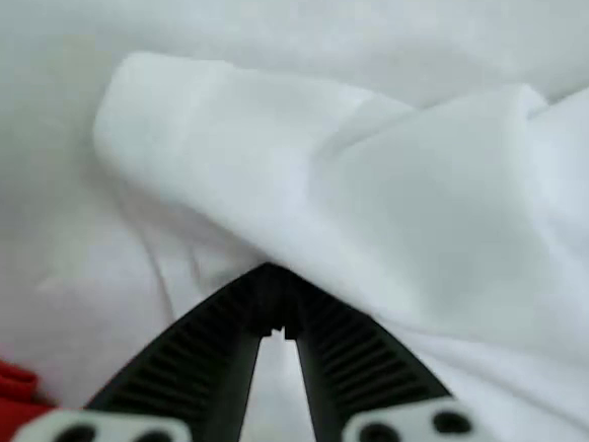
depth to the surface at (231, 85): 11.8 cm
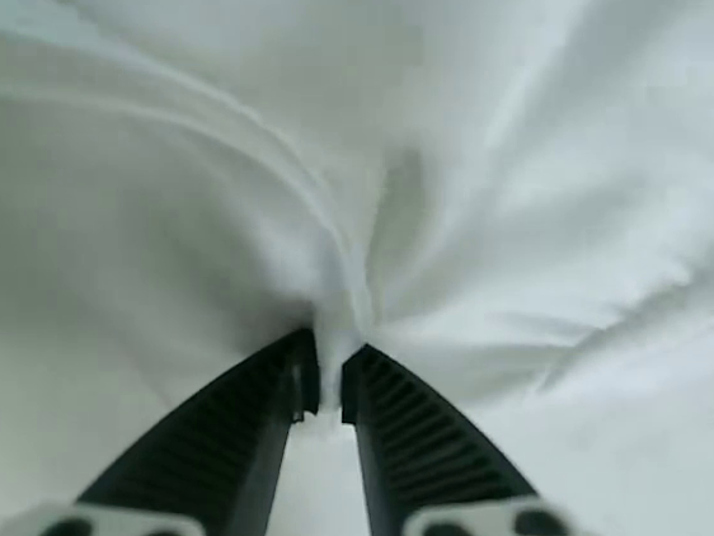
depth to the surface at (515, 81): 9.1 cm
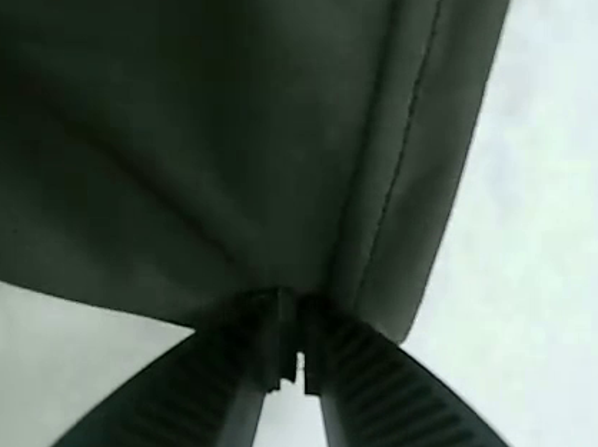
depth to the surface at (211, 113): 12.3 cm
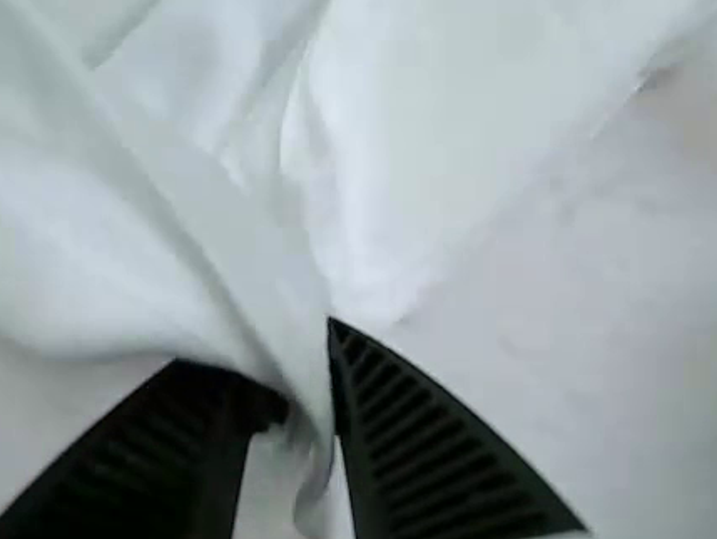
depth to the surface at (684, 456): 25.6 cm
